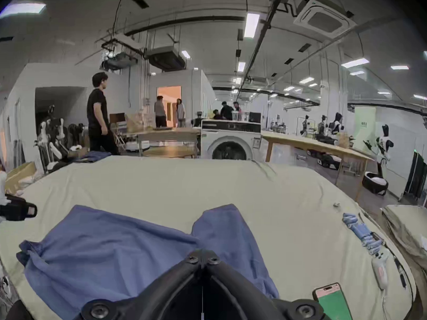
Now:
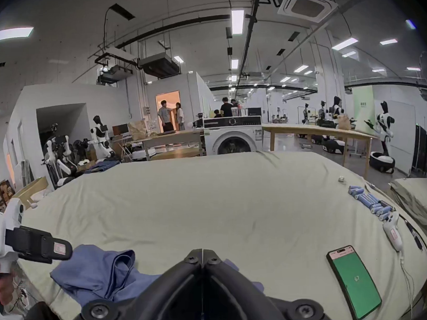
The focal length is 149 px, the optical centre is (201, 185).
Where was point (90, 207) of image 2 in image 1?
[75, 204]
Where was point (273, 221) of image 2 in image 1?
[264, 247]
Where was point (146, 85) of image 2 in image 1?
[149, 76]
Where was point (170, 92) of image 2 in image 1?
[172, 86]
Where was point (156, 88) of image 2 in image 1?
[159, 80]
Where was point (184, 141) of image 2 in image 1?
[180, 139]
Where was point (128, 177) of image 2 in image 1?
[117, 173]
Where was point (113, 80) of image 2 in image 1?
[117, 67]
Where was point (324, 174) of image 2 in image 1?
[320, 196]
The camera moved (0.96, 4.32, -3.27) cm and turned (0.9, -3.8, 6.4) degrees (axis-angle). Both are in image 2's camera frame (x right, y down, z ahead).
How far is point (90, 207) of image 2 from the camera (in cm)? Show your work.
In image 1: (75, 204)
Lens distortion: too large to triangulate
Depth by eye ≈ 49.8 cm
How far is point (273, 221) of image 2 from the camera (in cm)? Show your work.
In image 1: (264, 247)
Lens distortion: too large to triangulate
Depth by eye ≈ 33.7 cm
